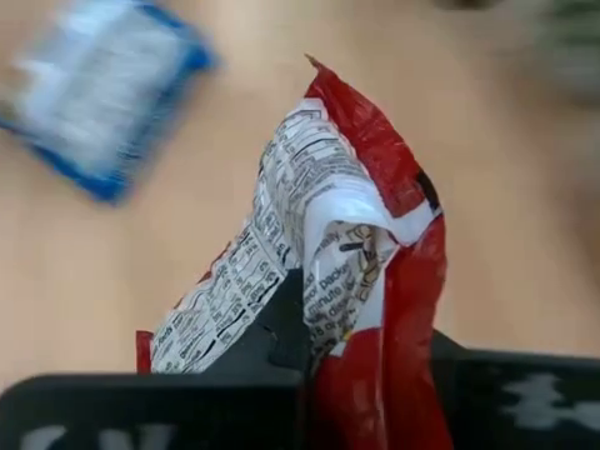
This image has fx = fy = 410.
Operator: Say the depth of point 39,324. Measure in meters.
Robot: 0.240
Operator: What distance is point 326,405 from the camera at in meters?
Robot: 0.070
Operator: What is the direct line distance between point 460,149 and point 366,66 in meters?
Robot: 0.093
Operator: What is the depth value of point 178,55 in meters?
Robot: 0.273
